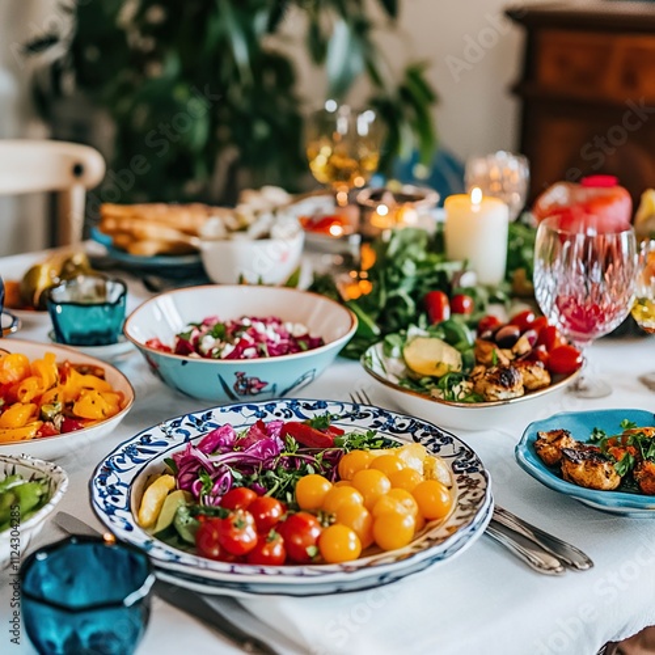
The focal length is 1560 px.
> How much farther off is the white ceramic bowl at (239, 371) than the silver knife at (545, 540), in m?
approx. 0.19 metres
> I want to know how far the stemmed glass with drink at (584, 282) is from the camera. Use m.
approx. 1.29 metres
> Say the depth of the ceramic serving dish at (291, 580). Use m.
approx. 0.94 metres
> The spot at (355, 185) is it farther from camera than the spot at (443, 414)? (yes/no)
yes
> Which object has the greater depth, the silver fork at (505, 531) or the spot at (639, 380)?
the spot at (639, 380)
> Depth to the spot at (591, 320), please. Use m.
approx. 1.29 metres
